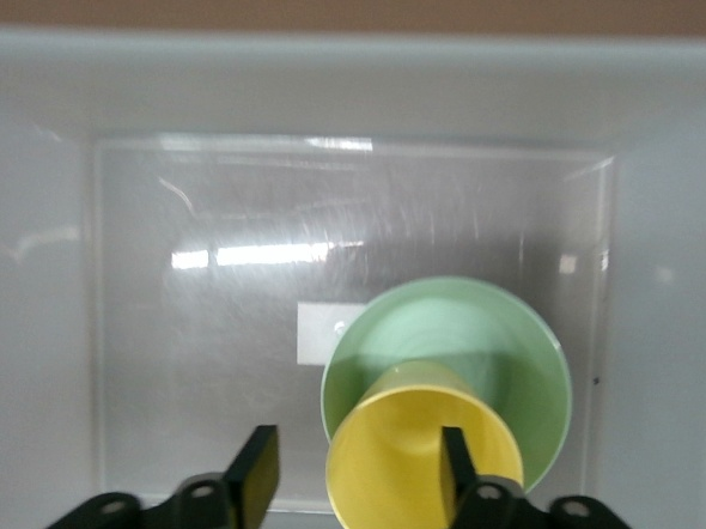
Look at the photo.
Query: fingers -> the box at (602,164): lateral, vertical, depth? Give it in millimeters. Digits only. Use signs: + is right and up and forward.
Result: (+128, +124, +100)
